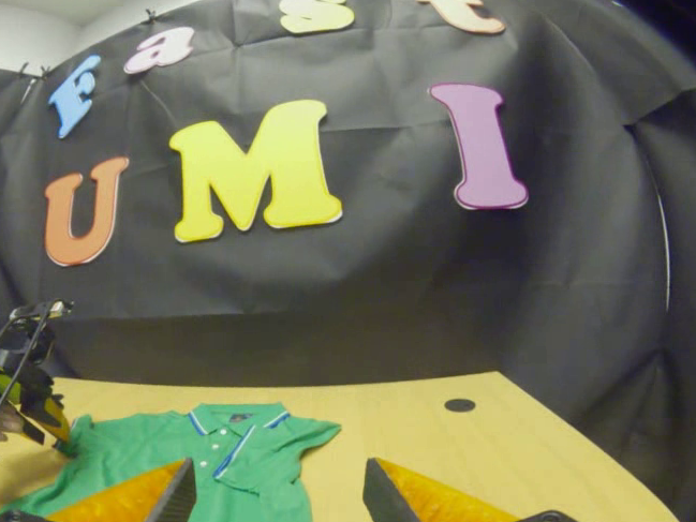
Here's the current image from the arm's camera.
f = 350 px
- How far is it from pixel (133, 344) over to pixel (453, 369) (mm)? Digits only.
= 684
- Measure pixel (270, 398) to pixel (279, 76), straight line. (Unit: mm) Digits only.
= 794
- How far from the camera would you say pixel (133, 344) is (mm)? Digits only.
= 621
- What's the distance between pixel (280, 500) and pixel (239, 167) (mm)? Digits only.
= 656
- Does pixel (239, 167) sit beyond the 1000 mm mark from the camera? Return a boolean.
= false
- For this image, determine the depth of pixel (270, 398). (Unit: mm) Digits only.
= 573
